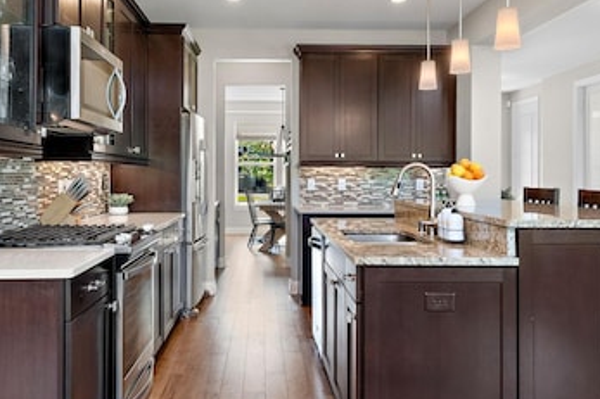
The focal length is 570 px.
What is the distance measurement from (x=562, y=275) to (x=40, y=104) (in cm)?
220

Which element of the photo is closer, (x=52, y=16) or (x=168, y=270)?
(x=52, y=16)

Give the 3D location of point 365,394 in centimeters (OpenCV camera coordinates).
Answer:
(25, 76, 230)

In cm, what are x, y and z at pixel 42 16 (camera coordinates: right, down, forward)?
(-108, -77, 227)

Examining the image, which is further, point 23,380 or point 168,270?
point 168,270

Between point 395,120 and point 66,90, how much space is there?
384 centimetres

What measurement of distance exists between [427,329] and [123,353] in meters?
1.34

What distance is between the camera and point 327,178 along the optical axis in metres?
5.86

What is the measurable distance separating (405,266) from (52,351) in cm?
133

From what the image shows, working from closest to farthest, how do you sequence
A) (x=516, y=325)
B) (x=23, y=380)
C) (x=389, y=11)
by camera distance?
(x=23, y=380)
(x=516, y=325)
(x=389, y=11)

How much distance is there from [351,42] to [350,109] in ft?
2.55

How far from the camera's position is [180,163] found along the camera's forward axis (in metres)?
4.60

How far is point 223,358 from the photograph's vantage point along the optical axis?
149 inches

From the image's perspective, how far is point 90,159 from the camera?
3.14m

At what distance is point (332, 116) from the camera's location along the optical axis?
5534mm

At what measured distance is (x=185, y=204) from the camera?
4617mm

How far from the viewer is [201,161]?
5.05 m

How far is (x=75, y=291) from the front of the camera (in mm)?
2065

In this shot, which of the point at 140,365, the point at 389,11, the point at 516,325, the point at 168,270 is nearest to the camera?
the point at 516,325

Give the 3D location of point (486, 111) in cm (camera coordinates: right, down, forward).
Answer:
(173, -83, 530)

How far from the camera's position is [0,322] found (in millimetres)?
1926

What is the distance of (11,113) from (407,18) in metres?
4.10
